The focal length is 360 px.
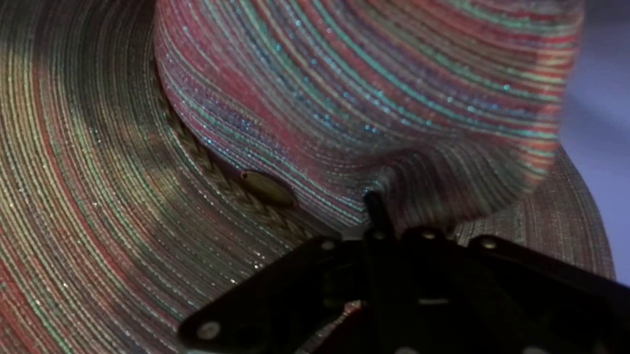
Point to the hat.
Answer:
[320, 113]

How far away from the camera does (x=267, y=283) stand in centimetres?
10.0

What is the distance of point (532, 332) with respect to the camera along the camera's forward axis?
73 millimetres

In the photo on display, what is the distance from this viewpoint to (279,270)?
0.106m

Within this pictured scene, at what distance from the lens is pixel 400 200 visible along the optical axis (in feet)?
0.513

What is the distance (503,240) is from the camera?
121mm

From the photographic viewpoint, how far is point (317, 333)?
11.3cm

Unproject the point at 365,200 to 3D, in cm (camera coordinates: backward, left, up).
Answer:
(-16.4, -2.3, -1.0)

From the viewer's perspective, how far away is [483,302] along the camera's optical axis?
0.085m

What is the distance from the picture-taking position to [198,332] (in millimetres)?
83

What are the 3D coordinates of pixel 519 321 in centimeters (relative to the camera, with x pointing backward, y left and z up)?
(-7.6, -4.3, -3.0)
